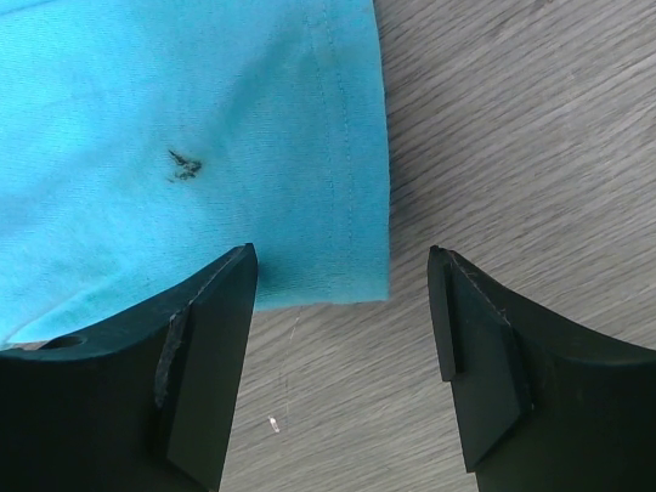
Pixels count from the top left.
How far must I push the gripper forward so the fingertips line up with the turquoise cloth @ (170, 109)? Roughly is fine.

37 millimetres

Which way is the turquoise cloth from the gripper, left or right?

left

